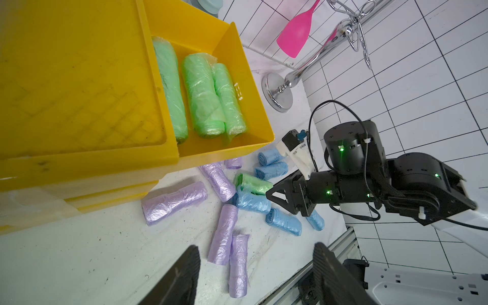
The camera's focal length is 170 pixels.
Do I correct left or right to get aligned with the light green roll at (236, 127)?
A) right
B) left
B) left
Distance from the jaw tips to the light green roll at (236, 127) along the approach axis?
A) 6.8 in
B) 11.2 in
A) 6.8 in
